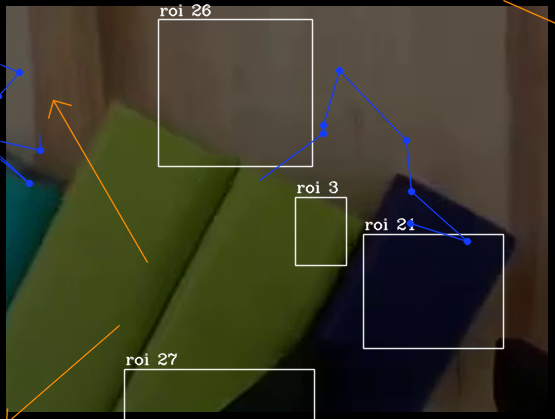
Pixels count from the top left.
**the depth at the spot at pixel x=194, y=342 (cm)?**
About 11.1 centimetres from the camera.

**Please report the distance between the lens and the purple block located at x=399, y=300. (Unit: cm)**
Looks like 10.4 centimetres.

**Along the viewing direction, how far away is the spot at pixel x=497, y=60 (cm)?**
Roughly 11.8 centimetres from the viewpoint.

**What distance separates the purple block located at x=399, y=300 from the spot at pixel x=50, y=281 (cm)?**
Roughly 6.2 centimetres.

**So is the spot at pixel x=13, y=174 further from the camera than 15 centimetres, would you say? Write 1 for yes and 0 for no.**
0

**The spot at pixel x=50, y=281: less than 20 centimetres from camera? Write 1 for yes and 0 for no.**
1

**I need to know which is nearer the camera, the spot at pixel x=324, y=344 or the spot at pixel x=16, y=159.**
That's the spot at pixel x=324, y=344.

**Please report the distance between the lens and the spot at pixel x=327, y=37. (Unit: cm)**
Roughly 12.2 centimetres from the viewpoint.

